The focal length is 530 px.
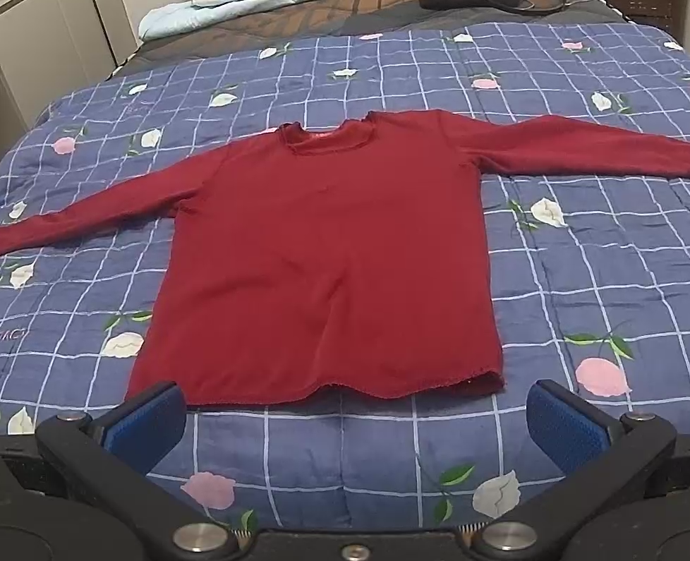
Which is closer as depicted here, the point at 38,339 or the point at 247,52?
the point at 38,339

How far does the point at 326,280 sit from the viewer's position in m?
0.577

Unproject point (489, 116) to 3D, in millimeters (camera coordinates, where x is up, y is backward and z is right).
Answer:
(259, -791, 230)

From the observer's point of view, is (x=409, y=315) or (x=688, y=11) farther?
(x=688, y=11)

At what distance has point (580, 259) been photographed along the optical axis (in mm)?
552

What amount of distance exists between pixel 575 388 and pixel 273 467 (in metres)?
0.282

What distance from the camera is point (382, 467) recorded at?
1.438 feet

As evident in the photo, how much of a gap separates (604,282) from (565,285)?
0.147ft

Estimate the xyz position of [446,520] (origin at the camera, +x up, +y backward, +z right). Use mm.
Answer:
(-208, -417, 86)

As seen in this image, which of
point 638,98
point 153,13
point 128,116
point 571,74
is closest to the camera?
point 638,98

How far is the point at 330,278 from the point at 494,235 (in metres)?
0.199

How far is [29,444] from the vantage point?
0.081 m

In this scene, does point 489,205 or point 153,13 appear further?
point 153,13

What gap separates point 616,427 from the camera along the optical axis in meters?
0.088

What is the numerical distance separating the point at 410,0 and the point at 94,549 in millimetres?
1625

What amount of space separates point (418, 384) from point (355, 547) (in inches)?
16.35

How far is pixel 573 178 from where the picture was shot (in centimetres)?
65.4

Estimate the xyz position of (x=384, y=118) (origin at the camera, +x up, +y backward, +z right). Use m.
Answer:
(0.260, -0.824, 0.064)

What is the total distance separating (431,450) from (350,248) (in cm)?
26.7

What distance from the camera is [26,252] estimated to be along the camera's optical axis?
0.758 meters

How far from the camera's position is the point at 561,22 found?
3.669 ft

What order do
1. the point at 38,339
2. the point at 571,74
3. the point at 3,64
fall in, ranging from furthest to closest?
the point at 3,64 → the point at 571,74 → the point at 38,339

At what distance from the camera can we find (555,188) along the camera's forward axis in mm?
646
